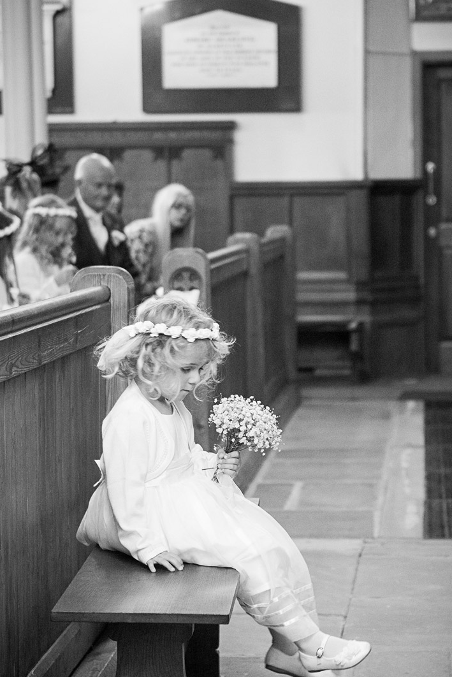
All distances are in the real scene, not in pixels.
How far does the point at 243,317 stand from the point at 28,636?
448cm

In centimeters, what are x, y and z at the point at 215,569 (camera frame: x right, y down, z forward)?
(-2, 56, 344)

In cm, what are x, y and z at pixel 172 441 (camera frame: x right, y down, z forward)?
(-14, 26, 361)

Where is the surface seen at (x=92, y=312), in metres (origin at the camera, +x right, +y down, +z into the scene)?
(-0.40, -0.08, 4.29)

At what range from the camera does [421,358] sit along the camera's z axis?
11.3m

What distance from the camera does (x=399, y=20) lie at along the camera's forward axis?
10860mm

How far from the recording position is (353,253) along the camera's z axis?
10.9m

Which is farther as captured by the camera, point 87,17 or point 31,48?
point 87,17

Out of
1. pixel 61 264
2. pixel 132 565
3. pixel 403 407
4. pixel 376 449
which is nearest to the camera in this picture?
pixel 132 565

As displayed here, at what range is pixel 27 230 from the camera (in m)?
6.79

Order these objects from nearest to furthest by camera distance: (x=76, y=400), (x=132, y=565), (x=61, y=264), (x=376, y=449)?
(x=132, y=565) < (x=76, y=400) < (x=61, y=264) < (x=376, y=449)

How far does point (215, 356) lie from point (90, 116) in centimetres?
774

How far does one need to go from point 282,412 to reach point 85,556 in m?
4.75

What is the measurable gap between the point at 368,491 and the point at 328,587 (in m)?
1.82

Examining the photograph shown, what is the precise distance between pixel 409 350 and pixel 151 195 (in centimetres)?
239

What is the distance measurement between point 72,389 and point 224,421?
2.31 ft

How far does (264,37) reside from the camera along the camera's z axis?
35.4 feet

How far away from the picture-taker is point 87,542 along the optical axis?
3.72 metres

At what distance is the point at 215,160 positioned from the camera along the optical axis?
10916 millimetres

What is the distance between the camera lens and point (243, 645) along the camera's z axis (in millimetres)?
4569

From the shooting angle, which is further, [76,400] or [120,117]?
[120,117]

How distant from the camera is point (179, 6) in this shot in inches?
427

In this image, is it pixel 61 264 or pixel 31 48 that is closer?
pixel 61 264
